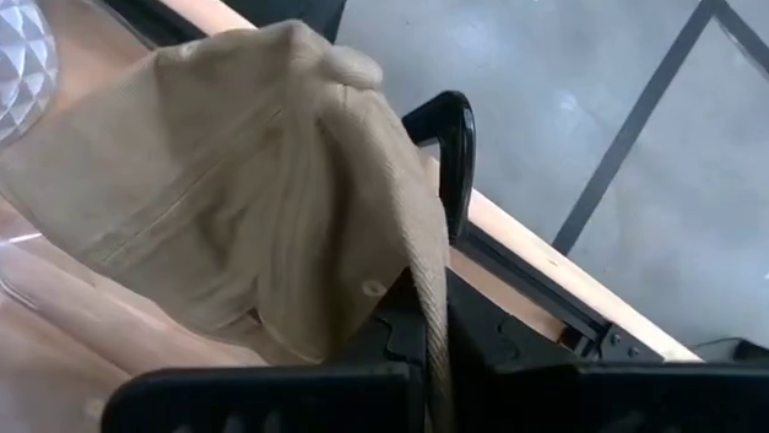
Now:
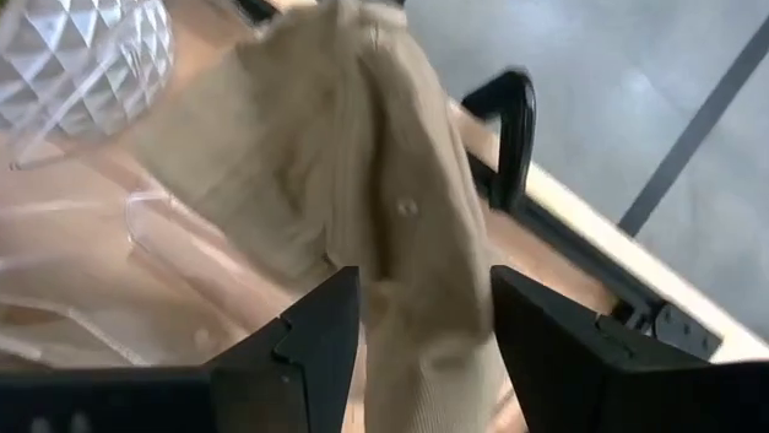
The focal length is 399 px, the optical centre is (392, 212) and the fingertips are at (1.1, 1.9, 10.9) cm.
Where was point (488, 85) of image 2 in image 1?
[426, 104]
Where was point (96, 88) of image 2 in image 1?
out of view
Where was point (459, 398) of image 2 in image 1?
out of view
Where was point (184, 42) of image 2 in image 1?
[72, 55]
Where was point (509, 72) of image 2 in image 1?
[447, 93]
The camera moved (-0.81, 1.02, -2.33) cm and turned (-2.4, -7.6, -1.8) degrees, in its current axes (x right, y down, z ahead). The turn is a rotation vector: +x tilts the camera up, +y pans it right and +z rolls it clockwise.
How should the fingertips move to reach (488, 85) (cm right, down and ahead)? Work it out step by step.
Match in image 1: (426, 104)
Lens distortion: small
With the camera's turn undone = (426, 104) rotated by (2.4, 7.6, 1.8) degrees = (485, 85)
Shift in x = 485 − 488 = -3 px, too small to triangulate
Depth ≈ 28.8 cm
Right of the camera ≈ 7.0 cm
Down from the camera ≈ -9.3 cm
From the fingertips = (right, down, depth) − fingertips = (7.0, -9.3, 28.8) − (1.1, 1.9, 10.9) = (5.9, -11.2, 17.9) cm
Between the fingers? no
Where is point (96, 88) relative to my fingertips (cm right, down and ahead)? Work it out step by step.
Match in image 1: out of view, so can't triangulate
Depth ≈ 20.6 cm
Right of the camera ≈ -15.5 cm
Down from the camera ≈ -6.5 cm
From the fingertips = (right, down, depth) − fingertips = (-15.5, -6.5, 20.6) − (1.1, 1.9, 10.9) = (-16.6, -8.4, 9.7) cm
Between the fingers? no
